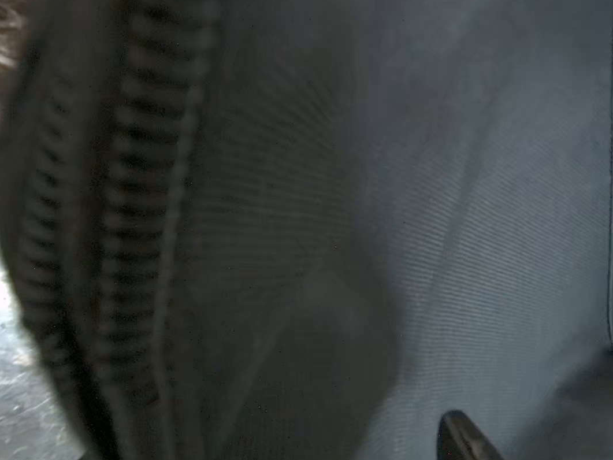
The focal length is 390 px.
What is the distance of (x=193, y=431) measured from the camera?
0.282ft

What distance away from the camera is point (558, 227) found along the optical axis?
135mm

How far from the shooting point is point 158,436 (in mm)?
69

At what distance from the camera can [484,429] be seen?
0.167m

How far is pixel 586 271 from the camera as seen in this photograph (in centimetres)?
15.8

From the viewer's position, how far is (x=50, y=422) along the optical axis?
0.175 metres

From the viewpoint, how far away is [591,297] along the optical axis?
0.168m

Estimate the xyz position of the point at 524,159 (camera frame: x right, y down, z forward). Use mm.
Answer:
(64, -20, 112)

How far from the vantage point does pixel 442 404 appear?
0.150 m

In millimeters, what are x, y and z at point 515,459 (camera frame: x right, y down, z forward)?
(93, 95, 177)

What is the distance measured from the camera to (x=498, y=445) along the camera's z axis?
174 mm
